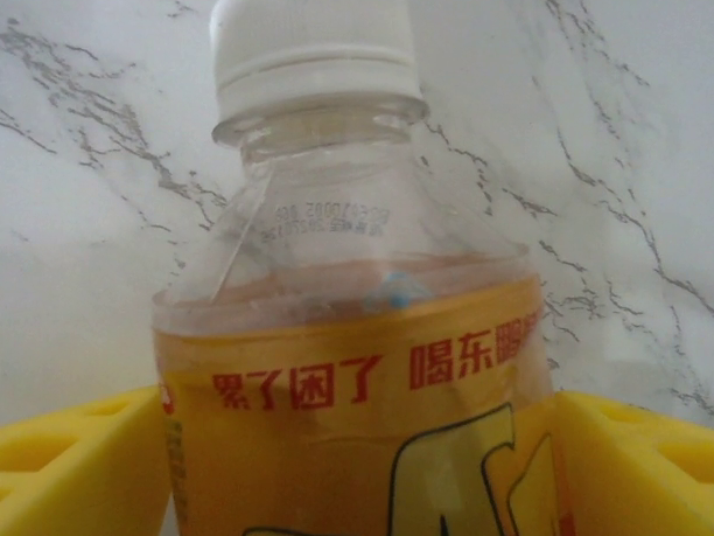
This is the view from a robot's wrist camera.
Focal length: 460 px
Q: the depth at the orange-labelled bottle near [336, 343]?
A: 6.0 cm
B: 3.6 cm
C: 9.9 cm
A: A
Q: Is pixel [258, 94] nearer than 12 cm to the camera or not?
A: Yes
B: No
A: A
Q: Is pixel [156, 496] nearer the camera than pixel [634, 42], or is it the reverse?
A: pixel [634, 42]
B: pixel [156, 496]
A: B
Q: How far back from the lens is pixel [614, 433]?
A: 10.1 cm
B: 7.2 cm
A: B
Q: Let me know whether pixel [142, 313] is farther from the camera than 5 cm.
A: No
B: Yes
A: B
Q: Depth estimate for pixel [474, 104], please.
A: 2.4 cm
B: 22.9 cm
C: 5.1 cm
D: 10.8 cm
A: D
